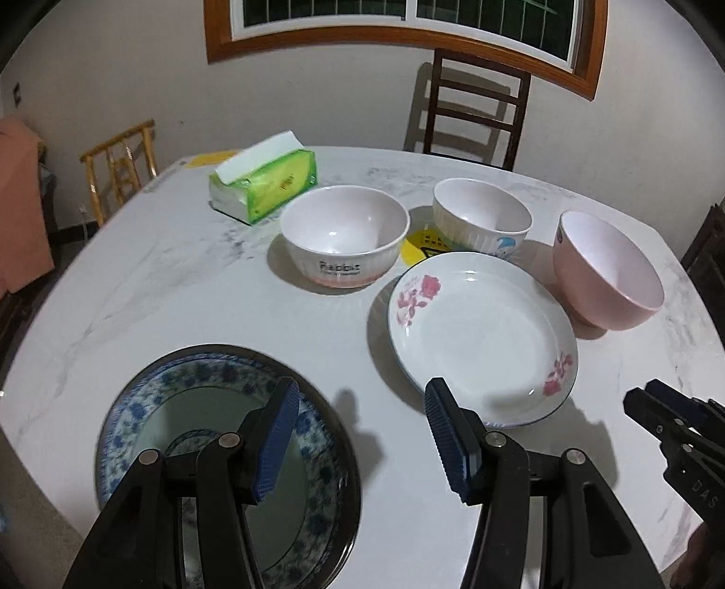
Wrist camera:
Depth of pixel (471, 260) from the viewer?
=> 26.7 cm
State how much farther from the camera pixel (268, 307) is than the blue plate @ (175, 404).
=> 8.3 cm
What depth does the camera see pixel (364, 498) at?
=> 15.1 cm
